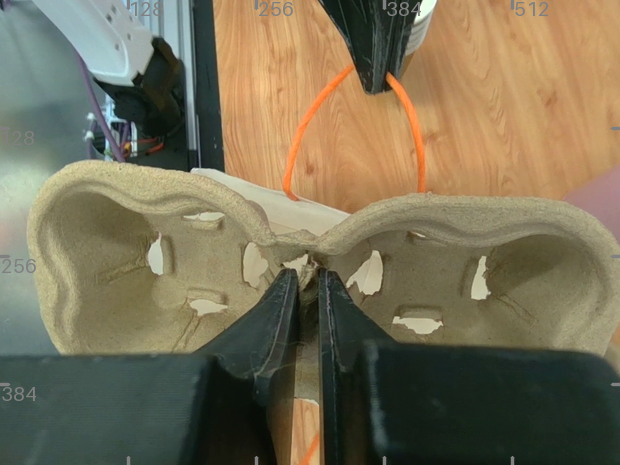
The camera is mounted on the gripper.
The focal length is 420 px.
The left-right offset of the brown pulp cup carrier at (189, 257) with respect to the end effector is 5.4 centimeters to the left.
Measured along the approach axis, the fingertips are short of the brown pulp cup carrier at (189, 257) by 3.1 centimeters.
